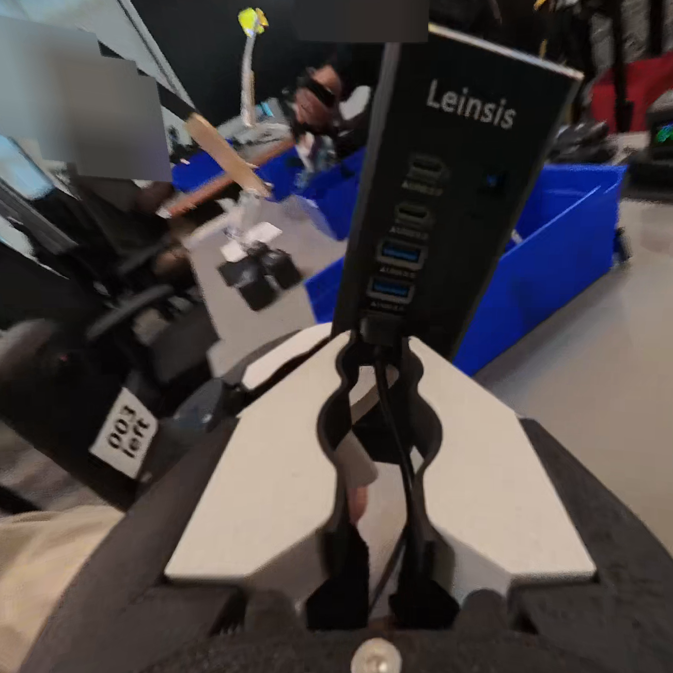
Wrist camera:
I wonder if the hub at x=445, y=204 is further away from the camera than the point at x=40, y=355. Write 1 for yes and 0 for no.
0
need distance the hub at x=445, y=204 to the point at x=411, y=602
Just about 23.7 cm.
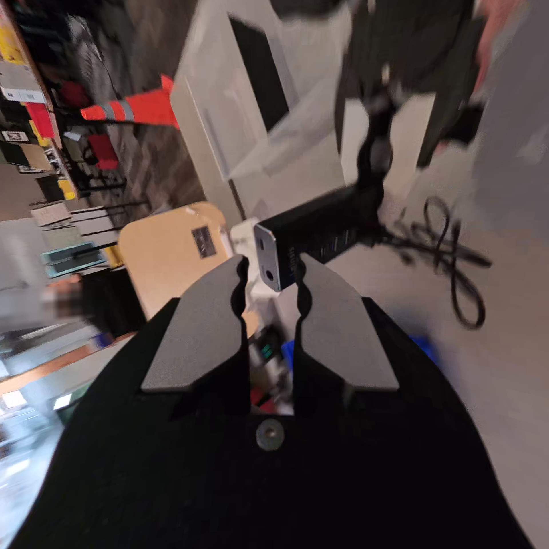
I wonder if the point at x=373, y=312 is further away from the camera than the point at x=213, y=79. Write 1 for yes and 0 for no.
0
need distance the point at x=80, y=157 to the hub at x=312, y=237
Just about 561.7 cm.
